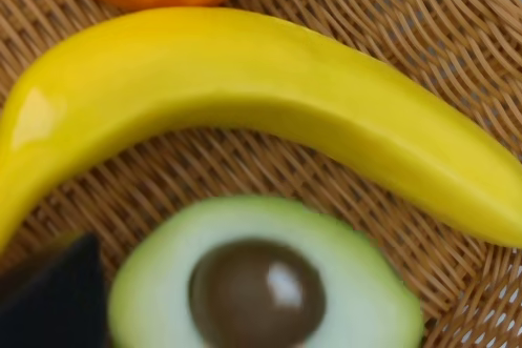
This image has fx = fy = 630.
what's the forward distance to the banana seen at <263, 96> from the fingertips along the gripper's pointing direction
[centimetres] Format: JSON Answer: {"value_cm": 7}
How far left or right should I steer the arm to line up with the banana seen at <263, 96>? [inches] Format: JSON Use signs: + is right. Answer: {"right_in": -1}
